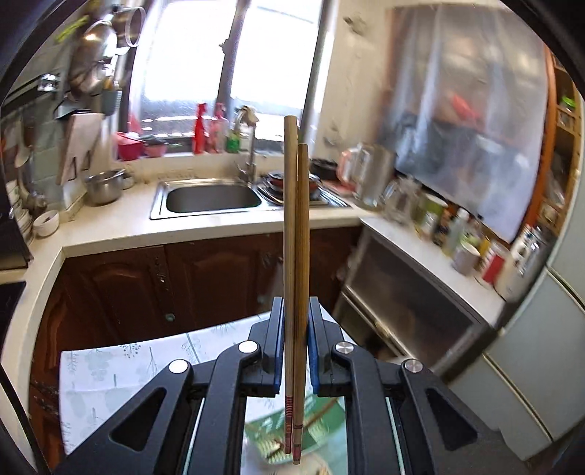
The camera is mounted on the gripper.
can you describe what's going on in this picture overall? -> it's a wide-angle view of a home kitchen, with a counter running along the back under a bright window and lots of utensils and containers around. in the foreground, dark gripper parts and a pair of long wooden sticks stand out above a light patterned surface.
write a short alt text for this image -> a fisheye view of a cluttered kitchen with a gripper and two long wooden sticks in front.
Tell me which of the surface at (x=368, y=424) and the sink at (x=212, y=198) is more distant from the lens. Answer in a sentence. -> The sink at (x=212, y=198) is further.
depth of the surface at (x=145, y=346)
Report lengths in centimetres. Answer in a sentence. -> The camera is 37.2 centimeters from the surface at (x=145, y=346).
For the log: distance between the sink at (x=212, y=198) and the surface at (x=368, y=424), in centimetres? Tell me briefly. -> Roughly 96.0 centimeters in a straight line.
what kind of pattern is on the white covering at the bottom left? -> faint printed plant-like designs
